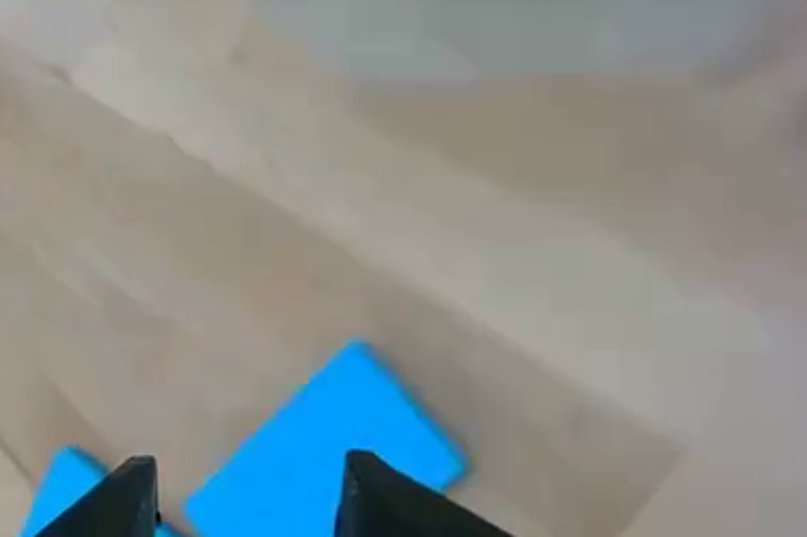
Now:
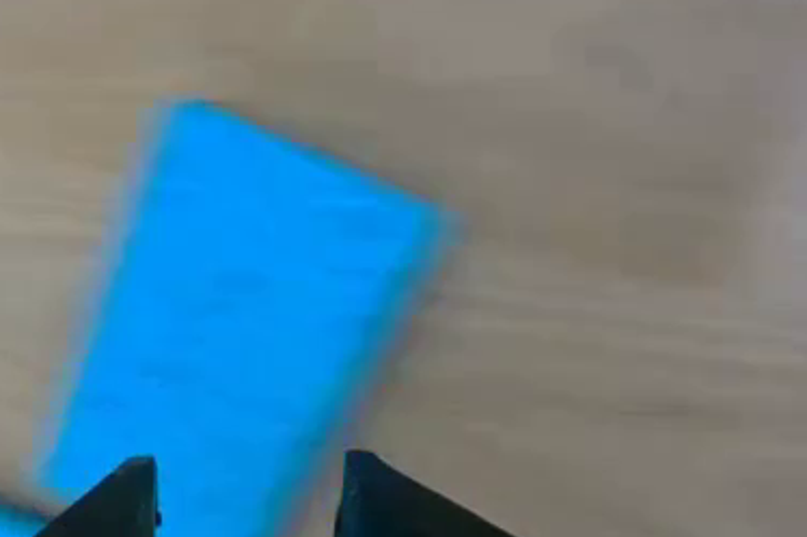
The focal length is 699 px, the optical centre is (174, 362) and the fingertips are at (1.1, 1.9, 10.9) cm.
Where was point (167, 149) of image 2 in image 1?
[333, 363]
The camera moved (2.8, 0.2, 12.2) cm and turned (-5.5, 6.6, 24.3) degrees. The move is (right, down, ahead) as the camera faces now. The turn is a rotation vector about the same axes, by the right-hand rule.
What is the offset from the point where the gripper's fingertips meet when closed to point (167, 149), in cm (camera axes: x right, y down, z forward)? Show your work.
In image 1: (333, 363)
Lens distortion: small
Without the rotation = (333, 363) rotated by (5.5, -6.6, -24.3) degrees = (226, 250)
Disparity in y = 250 − 149 = 101 px
Pixels from centre = 250 − 362 = -112 px
Depth = (focal length × move down − pixels from centre × move ahead) / disparity = (699 × 0.2 − (-112) × 12.2) / 101 = (139.8 − (-1366.4)) / 101 = 1506.2 / 101 = 14.9 cm
Right of the camera = (x − centre x) × depth / focal length = (167 − 174) × 14.9 / 699 = -0.1 cm
Down from the camera = (y − centre y) × depth / focal length = (149 − 362) × 14.9 / 699 = -4.5 cm
Offset = (right, down, depth) − fingertips = (-0.1, -4.5, 14.9) − (1.1, 1.9, 10.9) = (-1.2, -6.4, 4.0) cm
Between the fingers? no
